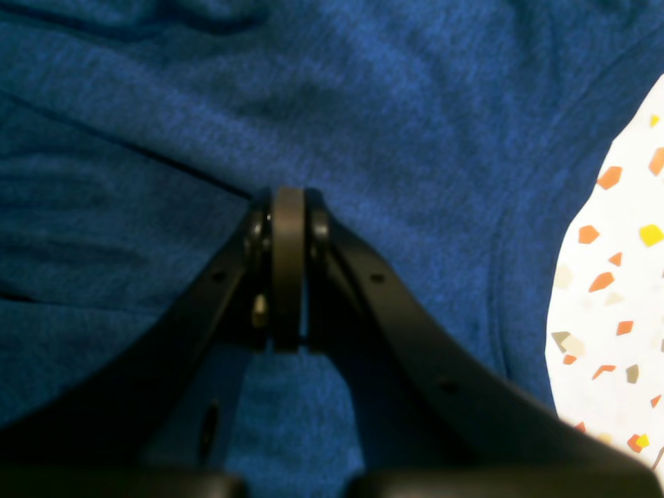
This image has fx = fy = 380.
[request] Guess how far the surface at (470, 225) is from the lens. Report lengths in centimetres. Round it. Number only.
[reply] 17
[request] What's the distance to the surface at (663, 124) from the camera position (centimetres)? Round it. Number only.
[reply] 18
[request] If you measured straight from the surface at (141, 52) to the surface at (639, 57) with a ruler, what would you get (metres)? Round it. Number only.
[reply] 0.20
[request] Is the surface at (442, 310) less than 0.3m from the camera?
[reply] yes
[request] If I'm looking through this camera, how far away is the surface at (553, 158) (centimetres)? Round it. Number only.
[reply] 17
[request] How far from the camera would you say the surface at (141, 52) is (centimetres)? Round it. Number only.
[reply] 13
